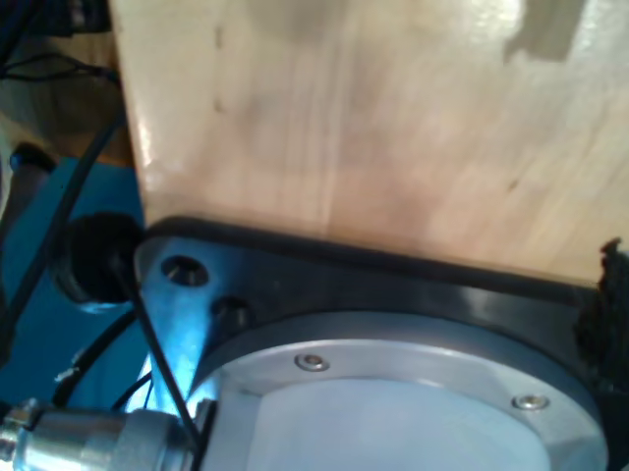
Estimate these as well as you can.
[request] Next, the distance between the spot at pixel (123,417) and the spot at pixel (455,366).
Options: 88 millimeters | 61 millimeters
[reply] 88 millimeters
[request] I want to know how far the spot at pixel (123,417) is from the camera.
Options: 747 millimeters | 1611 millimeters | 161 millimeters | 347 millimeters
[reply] 161 millimeters
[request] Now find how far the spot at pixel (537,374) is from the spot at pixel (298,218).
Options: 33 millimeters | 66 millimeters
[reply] 66 millimeters
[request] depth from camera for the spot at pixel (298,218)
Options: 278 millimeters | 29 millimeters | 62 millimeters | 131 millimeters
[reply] 131 millimeters
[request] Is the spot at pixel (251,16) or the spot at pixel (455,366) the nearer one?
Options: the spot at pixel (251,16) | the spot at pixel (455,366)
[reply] the spot at pixel (251,16)
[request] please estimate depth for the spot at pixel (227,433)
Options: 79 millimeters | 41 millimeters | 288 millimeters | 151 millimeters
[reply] 151 millimeters
